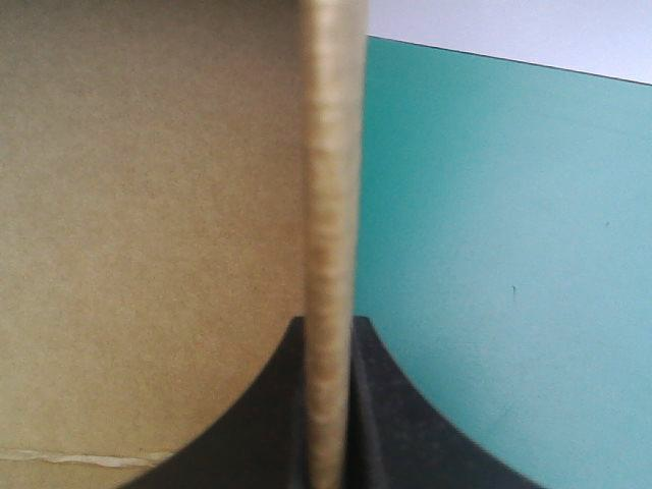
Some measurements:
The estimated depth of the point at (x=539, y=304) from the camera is 38cm.
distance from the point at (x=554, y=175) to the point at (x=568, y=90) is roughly 9cm
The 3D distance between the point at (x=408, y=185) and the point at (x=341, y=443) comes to 38cm.
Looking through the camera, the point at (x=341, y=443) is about 9cm away.
